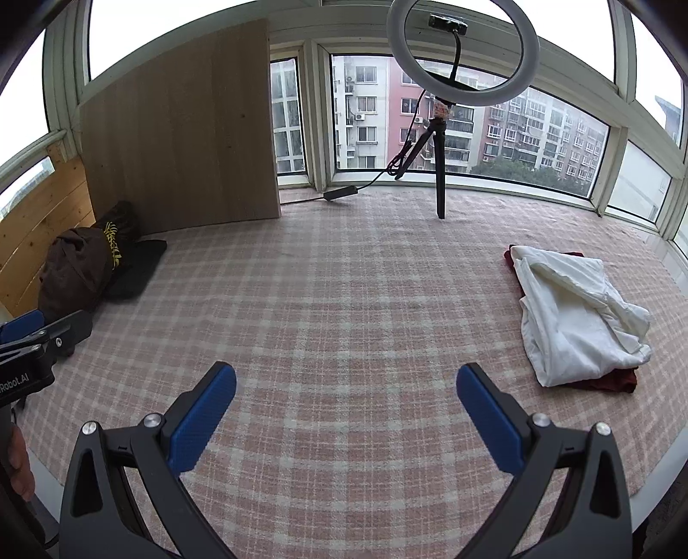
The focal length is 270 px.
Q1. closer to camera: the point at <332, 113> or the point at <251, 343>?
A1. The point at <251, 343>.

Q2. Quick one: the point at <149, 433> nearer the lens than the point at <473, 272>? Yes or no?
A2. Yes.

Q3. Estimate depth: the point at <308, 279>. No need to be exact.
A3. Approx. 34 cm.

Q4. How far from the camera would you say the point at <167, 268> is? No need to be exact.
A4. Approx. 38 cm.

